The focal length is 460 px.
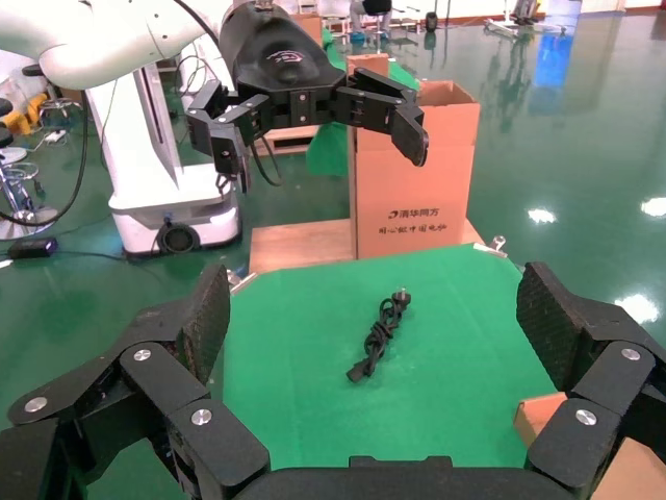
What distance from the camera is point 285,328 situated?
2.721 feet

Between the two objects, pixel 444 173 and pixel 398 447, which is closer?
pixel 398 447

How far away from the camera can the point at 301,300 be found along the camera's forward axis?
89.6 cm

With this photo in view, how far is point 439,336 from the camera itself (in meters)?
0.783

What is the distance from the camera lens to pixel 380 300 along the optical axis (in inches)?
34.61

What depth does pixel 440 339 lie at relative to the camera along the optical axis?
2.558ft

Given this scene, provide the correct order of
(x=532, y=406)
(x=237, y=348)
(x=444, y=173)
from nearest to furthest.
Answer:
1. (x=532, y=406)
2. (x=237, y=348)
3. (x=444, y=173)

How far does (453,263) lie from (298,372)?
1.384ft

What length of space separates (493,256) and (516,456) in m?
0.480

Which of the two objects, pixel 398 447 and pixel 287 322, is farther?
pixel 287 322

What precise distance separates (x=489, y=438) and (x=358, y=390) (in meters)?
0.201

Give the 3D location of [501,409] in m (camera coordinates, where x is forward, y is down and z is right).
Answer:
(0.650, 0.233, 0.245)

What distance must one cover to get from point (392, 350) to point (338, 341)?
96mm

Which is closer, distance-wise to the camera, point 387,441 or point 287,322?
point 387,441

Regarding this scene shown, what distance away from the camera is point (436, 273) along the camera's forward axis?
37.01 inches

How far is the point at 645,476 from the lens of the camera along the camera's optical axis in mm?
541

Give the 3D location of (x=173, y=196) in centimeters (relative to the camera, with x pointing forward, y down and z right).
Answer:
(143.6, -16.7, -49.9)

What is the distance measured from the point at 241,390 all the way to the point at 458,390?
1.108 feet

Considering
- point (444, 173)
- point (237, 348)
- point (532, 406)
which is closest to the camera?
point (532, 406)

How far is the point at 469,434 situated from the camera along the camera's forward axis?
0.619 metres

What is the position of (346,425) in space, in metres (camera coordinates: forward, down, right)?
(0.650, 0.253, 0.019)

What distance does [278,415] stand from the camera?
2.212 feet

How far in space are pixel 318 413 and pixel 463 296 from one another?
37.4 centimetres
